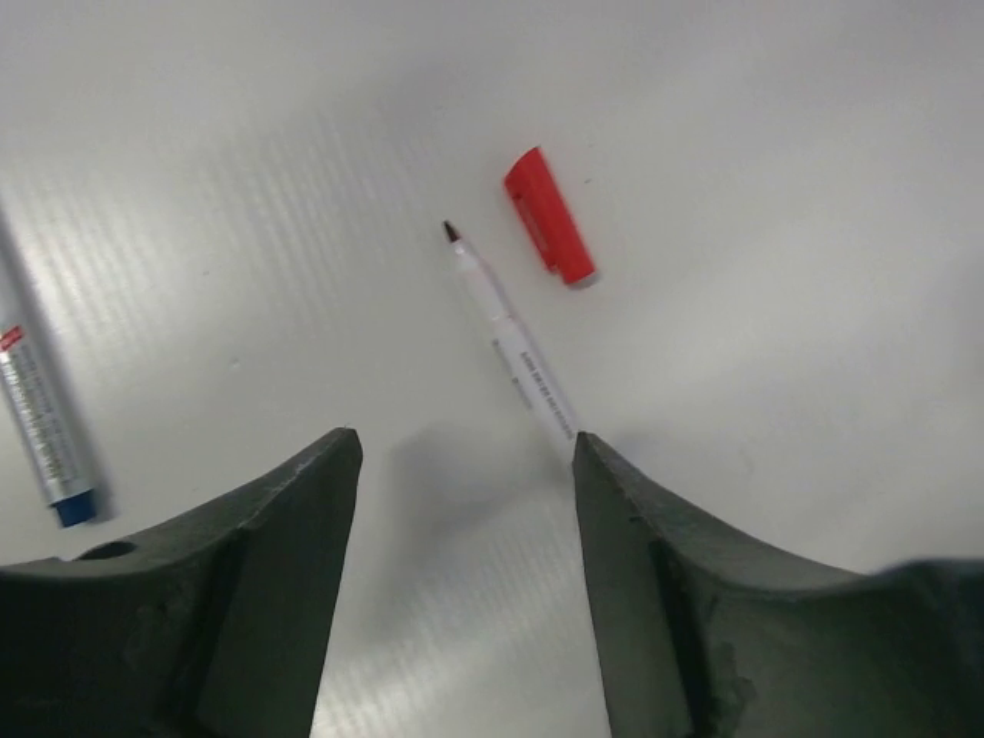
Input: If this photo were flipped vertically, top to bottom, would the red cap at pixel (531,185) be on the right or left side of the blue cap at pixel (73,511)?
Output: right
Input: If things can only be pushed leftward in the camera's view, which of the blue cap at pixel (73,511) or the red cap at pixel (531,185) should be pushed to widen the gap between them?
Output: the blue cap
